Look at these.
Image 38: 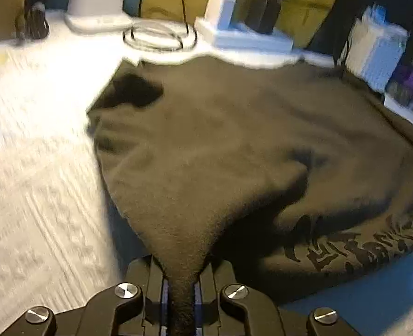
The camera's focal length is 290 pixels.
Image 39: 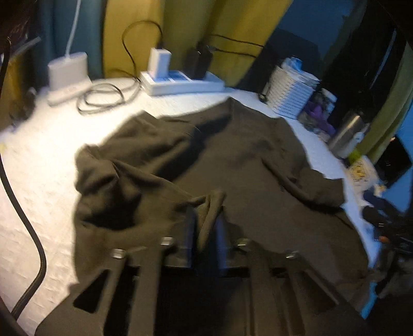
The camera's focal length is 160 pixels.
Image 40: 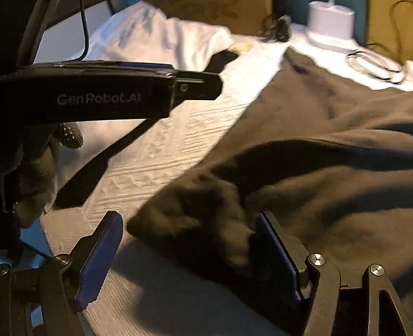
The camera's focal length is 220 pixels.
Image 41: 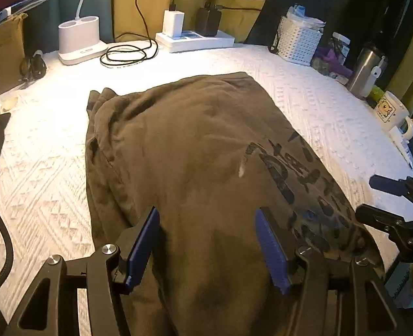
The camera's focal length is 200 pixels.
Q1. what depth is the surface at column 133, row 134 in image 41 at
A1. 17.8 cm

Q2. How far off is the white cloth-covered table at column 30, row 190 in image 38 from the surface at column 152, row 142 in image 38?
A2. 9.8 cm

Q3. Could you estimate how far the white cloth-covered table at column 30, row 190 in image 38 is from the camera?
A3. 17.7 cm

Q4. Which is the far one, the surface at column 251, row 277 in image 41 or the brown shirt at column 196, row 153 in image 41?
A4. the brown shirt at column 196, row 153 in image 41

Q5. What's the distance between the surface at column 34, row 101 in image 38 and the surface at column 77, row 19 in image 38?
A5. 21.6 cm

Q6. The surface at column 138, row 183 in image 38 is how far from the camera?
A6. 15.7 cm

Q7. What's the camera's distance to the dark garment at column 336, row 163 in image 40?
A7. 12.6 cm

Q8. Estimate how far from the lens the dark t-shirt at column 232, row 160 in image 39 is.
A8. 22.1 cm

